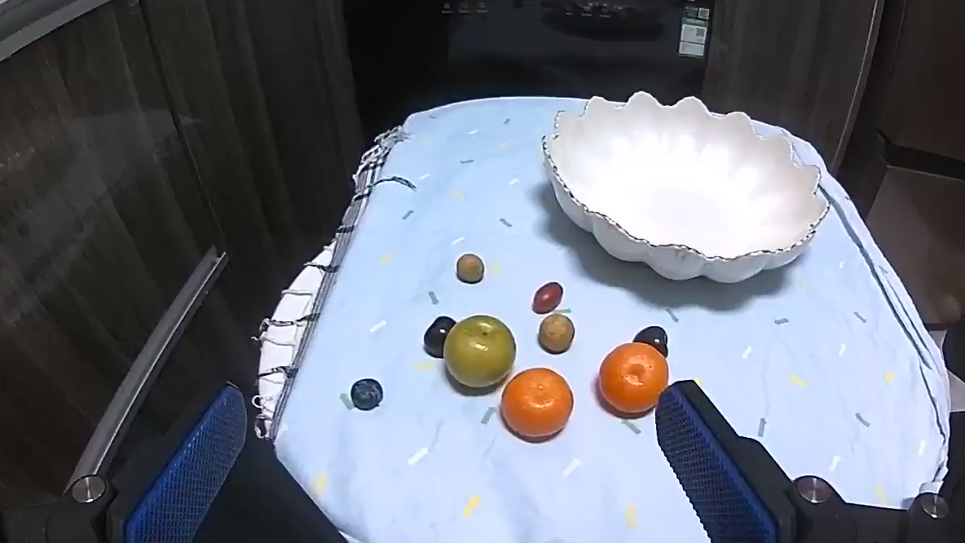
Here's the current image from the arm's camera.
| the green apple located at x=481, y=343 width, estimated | 4.6 cm. |
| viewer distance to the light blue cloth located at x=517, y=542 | 24.6 cm. |
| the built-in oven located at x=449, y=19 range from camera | 72.1 cm. |
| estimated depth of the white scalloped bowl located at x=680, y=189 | 49.3 cm. |
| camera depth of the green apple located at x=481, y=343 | 31.4 cm. |
